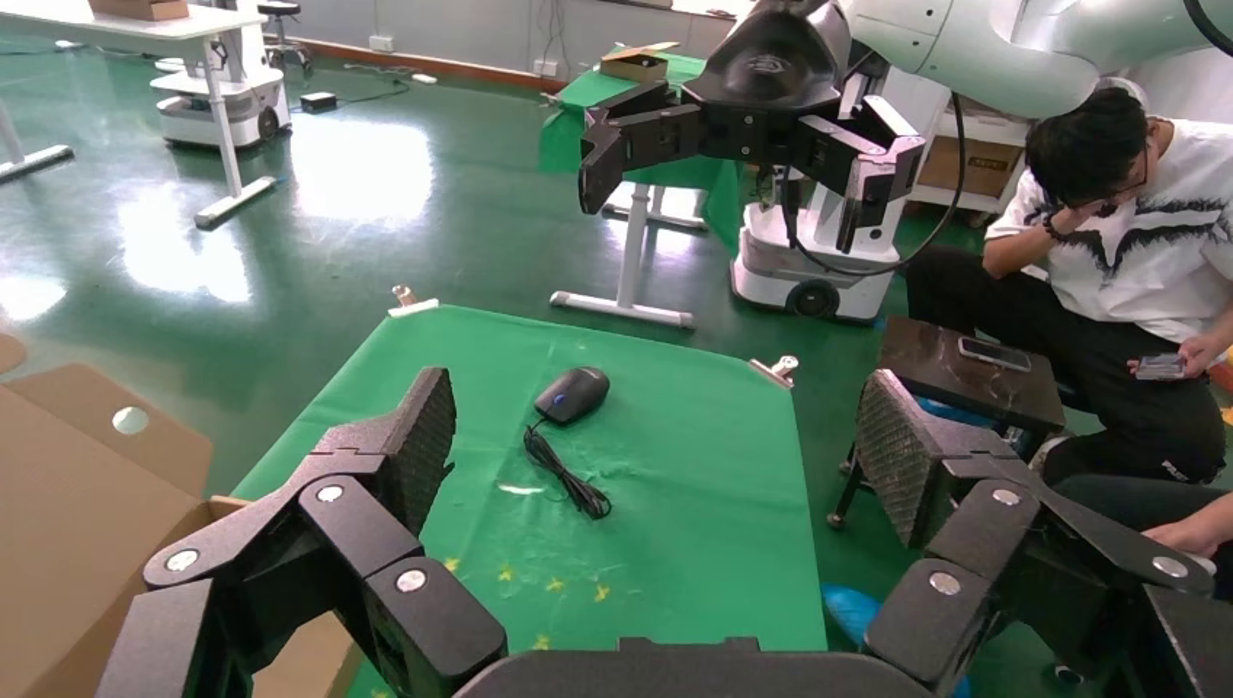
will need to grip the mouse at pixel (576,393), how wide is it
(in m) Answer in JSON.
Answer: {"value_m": 0.057}
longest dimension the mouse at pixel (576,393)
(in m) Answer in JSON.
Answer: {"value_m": 0.088}
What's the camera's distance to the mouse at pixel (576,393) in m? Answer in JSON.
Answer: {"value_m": 0.757}
